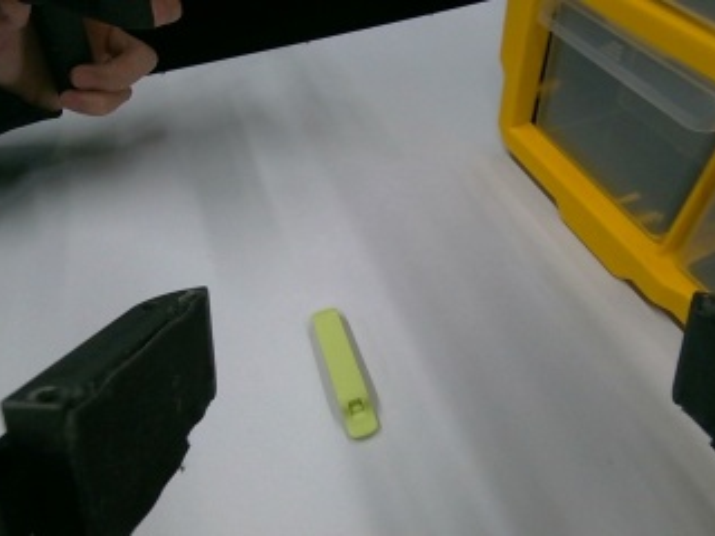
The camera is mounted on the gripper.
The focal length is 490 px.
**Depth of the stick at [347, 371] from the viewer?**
217 millimeters

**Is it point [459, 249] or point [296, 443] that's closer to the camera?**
point [296, 443]

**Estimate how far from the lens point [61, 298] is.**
277 millimeters

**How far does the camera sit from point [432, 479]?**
194 millimeters

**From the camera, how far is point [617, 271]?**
243 millimeters

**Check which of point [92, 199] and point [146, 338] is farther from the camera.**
point [92, 199]

